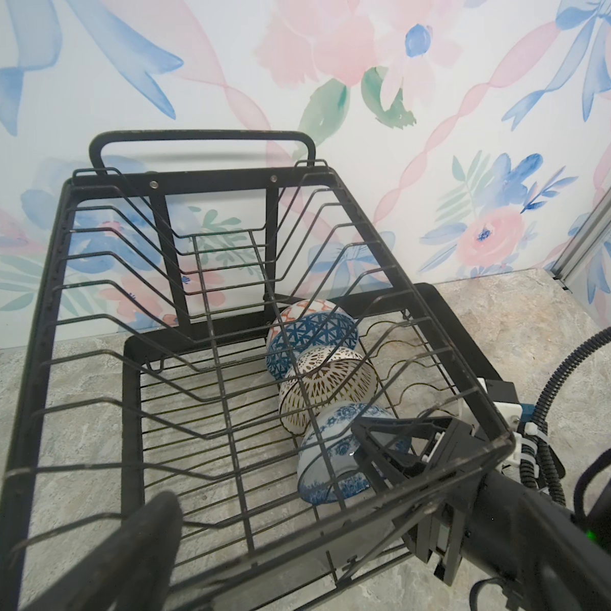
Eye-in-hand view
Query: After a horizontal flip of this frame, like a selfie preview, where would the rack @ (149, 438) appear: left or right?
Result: Right.
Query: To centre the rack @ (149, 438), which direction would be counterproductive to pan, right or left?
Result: Right.
